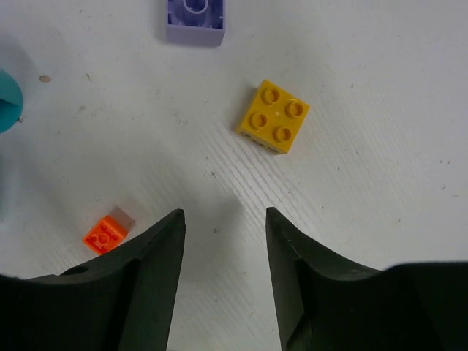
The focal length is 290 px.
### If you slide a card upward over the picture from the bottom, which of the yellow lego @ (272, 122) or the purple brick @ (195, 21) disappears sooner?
the yellow lego

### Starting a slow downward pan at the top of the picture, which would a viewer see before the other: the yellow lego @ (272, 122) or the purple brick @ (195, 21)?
the purple brick

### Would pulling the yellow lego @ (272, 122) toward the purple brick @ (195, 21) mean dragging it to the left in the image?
yes

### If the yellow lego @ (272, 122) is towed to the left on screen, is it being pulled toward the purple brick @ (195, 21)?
yes

